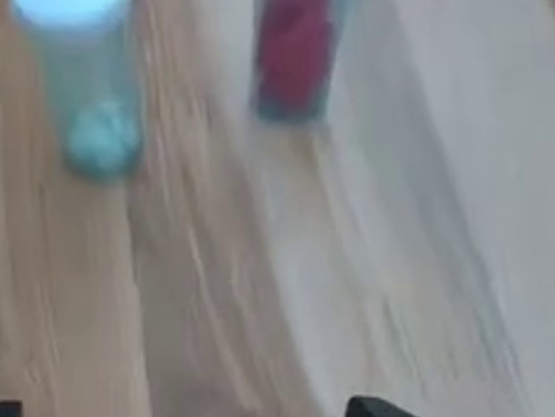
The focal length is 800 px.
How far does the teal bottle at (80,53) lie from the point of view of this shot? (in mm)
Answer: 179
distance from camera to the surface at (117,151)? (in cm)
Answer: 21.7
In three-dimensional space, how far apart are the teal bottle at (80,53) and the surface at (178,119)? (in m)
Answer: 0.058
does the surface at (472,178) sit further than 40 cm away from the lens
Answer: no
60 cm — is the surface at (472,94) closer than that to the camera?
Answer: yes
